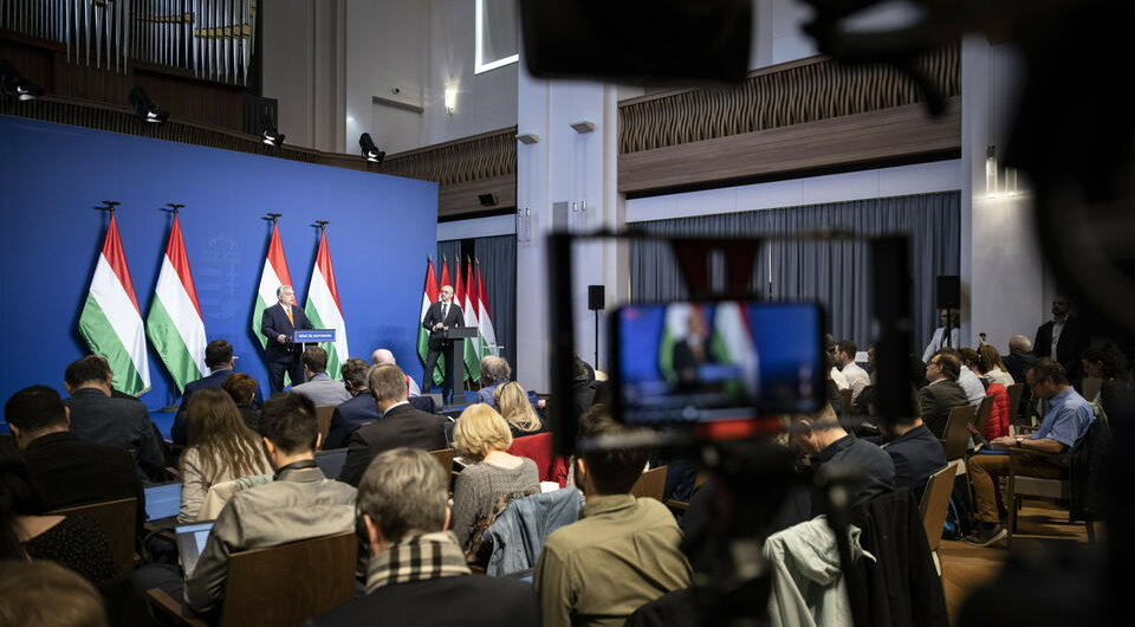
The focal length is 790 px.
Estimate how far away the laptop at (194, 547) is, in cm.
257.6
